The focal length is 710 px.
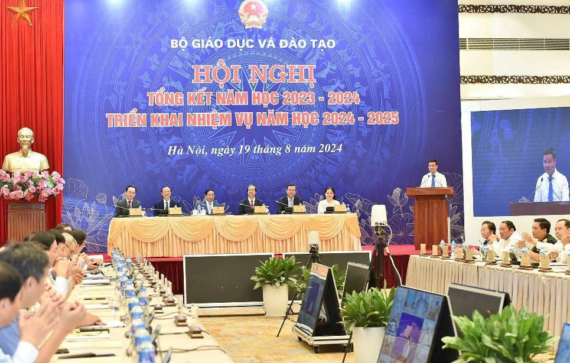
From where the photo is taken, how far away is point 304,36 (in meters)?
12.8

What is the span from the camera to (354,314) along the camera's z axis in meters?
5.03

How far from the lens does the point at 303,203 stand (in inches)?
491

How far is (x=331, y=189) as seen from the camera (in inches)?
462

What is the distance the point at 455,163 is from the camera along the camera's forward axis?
1310cm

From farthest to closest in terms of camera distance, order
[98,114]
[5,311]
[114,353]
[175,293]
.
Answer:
1. [98,114]
2. [175,293]
3. [114,353]
4. [5,311]

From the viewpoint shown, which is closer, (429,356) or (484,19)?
(429,356)

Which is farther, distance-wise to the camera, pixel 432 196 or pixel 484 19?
pixel 484 19

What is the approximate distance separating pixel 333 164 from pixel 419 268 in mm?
4612

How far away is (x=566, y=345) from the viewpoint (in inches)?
102

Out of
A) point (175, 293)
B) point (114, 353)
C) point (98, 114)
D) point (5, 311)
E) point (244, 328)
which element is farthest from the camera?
point (98, 114)

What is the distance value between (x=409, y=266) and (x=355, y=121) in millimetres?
4578

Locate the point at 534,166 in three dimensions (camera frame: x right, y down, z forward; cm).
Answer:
(460, -28, 1306)

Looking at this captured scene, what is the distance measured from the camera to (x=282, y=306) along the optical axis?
8611 mm

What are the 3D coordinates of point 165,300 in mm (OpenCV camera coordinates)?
(-814, 810, 4852)

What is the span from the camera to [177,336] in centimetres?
356

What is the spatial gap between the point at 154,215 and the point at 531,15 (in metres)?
8.43

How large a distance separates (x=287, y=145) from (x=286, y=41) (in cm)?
190

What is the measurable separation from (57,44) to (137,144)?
7.11ft

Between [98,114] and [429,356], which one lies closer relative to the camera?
[429,356]

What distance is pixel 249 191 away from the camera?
11702 mm

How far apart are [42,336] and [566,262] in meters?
5.65

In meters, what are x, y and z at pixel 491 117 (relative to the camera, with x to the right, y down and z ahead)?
(3.85, -1.19, 13.16)
